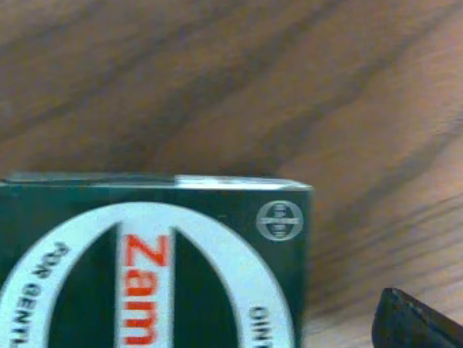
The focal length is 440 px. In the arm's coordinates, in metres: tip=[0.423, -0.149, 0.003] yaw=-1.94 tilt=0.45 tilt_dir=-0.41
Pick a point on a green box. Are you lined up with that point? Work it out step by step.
Green box: at (142, 266)
Where the gripper would land: (169, 323)
Error right in the image: about -0.005 m
Error up in the image: about 0.015 m
Image right, in the arm's axes = (cos(yaw), sin(yaw)) = (cos(-1.94), sin(-1.94)) = (-0.361, -0.933)
Image up, in the arm's axes = (-sin(yaw), cos(yaw)) = (0.933, -0.361)
Move = error right * image right + error up * image up = -0.005 * (-0.361, -0.933) + 0.015 * (0.933, -0.361) = (0.016, -0.001) m
Goal = tip + move = (0.423, -0.149) + (0.016, -0.001) = (0.439, -0.150) m
Distance to move = sqrt(0.016^2 + (-0.001)^2) = 0.016 m
Lined up (within 0.02 m)? 0.016 < 0.02, so yes
